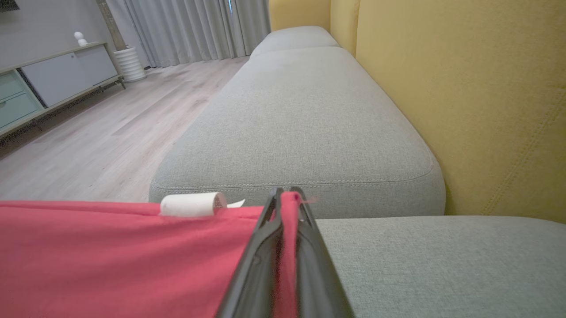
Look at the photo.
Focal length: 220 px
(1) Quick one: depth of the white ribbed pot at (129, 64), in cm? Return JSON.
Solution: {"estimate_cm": 252.5}
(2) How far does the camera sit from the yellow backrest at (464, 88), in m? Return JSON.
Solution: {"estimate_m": 0.340}
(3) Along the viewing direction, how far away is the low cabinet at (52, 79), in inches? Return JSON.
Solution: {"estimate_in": 65.7}
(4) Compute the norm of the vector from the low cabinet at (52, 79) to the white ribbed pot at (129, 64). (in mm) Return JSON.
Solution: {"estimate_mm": 1014}
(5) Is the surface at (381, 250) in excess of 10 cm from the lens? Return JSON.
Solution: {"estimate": true}
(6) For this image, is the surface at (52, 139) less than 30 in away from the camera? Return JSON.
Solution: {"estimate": false}
